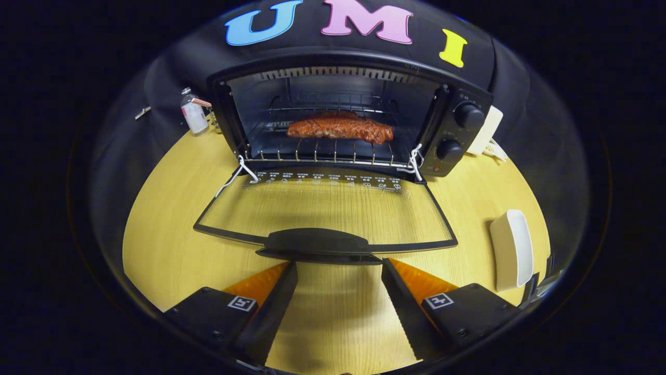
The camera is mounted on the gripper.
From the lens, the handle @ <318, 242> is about 15.1cm away.
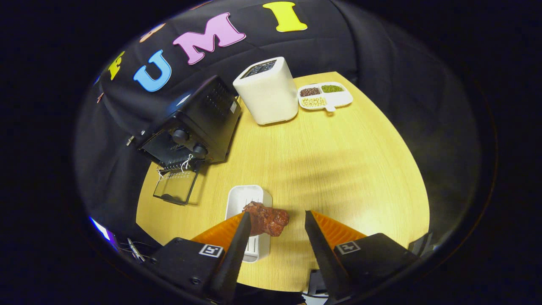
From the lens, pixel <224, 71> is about 55.2cm away.
